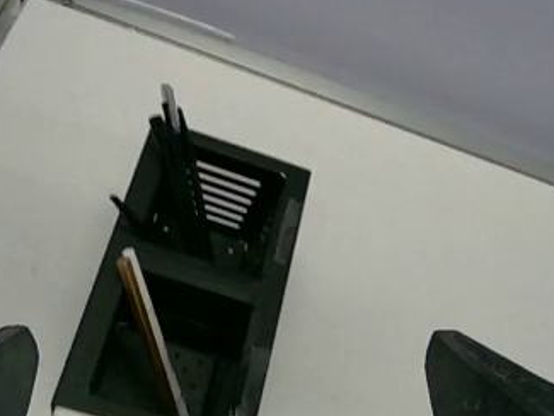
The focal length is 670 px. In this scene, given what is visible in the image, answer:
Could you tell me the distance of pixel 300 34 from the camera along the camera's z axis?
24.92 inches

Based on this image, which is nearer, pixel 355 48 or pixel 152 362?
pixel 152 362

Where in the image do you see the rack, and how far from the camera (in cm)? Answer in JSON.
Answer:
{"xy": [203, 277], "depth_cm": 37.8}

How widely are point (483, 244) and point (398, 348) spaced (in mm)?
139

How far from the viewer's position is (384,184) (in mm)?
608

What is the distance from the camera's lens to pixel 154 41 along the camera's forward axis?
0.617 metres

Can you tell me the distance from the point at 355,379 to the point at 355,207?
0.506 ft

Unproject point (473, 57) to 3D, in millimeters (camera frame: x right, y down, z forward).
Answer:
(173, -132, 605)

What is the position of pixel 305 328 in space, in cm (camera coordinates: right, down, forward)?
(2.3, 9.5, 52.2)

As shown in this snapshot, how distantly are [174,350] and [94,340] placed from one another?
0.122 meters

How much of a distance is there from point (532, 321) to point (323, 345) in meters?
0.198

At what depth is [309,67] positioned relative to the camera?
656mm

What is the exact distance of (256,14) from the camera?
625 mm

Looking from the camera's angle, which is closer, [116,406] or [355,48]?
[116,406]

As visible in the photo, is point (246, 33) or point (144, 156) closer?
point (144, 156)

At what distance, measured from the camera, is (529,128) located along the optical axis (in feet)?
2.183

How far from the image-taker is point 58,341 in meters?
0.465

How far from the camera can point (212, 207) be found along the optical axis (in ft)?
1.567
